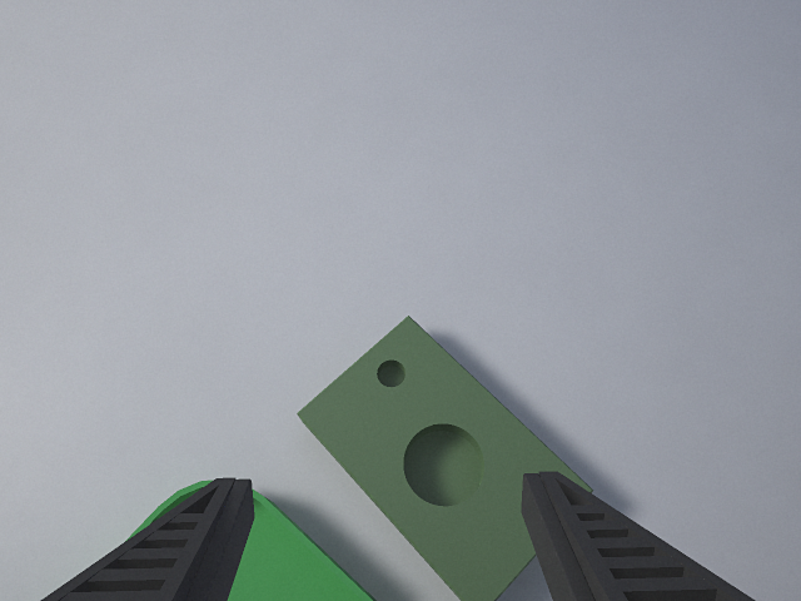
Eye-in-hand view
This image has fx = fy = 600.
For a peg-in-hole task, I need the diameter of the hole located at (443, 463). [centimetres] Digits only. 2.3
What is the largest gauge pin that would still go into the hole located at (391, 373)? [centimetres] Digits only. 0.9
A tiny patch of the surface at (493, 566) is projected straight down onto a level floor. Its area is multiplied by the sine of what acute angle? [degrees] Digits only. 90
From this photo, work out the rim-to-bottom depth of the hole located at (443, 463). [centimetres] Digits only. 0.9
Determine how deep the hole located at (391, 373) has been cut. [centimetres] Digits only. 0.5
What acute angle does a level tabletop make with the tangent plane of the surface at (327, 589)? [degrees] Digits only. 0
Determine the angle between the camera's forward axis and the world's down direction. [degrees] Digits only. 26
